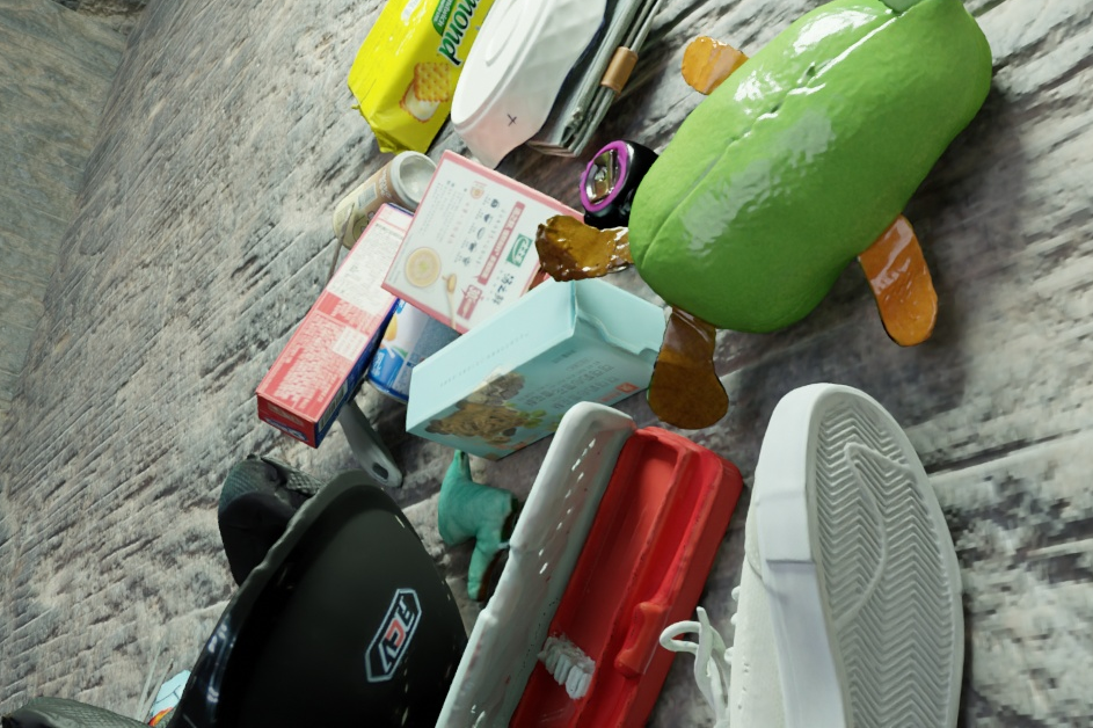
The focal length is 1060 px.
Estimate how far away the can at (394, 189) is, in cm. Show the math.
Edges: (336, 238), (433, 161)
Physical size ≈ 11.4 cm
Apparent size = sqrt((433 - 336)^2 + (238 - 161)^2) = 124 px
Distance from the camera = focal length * physical size / apparent size = 1060 * 11.4 / 124 = 97.5 cm
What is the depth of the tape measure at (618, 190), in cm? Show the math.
Edges: (630, 141), (592, 226)
Physical size ≈ 6.0 cm
Apparent size = sqrt((630 - 592)^2 + (226 - 141)^2) = 93 px
Distance from the camera = focal length * physical size / apparent size = 1060 * 6.0 / 93 = 68.4 cm
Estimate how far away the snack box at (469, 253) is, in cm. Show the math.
Edges: (513, 179), (446, 325)
Physical size ≈ 11.5 cm
Apparent size = sqrt((513 - 446)^2 + (325 - 179)^2) = 161 px
Distance from the camera = focal length * physical size / apparent size = 1060 * 11.5 / 161 = 75.7 cm
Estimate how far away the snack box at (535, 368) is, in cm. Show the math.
Edges: (407, 430), (661, 308)
Physical size ≈ 17.8 cm
Apparent size = sqrt((661 - 407)^2 + (430 - 308)^2) = 282 px
Distance from the camera = focal length * physical size / apparent size = 1060 * 17.8 / 282 = 66.9 cm
